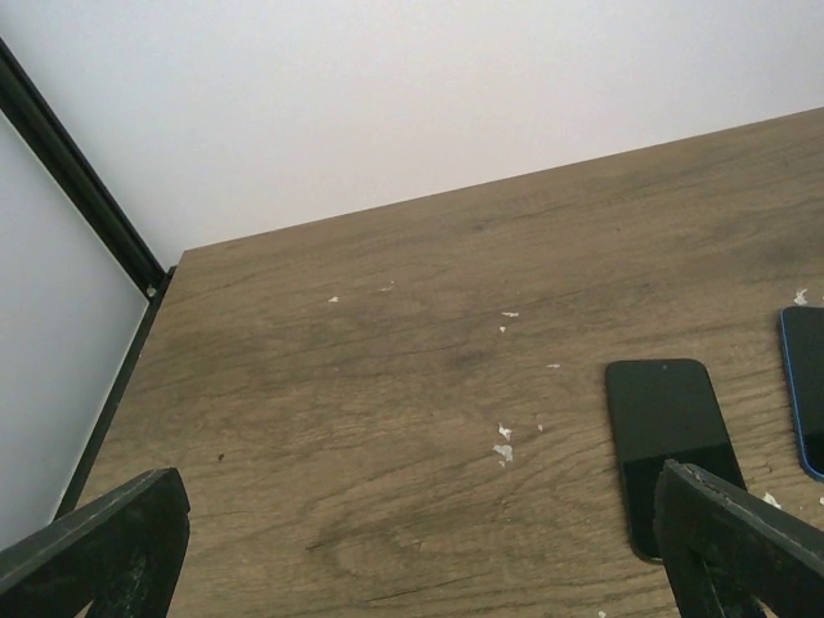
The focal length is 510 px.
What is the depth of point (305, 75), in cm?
53.0
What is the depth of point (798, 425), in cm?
32.7
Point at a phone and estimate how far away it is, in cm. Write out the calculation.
Location: (664, 412)
Opposite edges: (619, 464), (732, 445)
Apparent size = √((732 - 619)² + (464 - 445)²) = 115 px
Real size ≈ 7.4 cm
Depth = focal length · real size / apparent size = 510 · 7.4 / 115 = 32.8 cm
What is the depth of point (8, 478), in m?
0.424
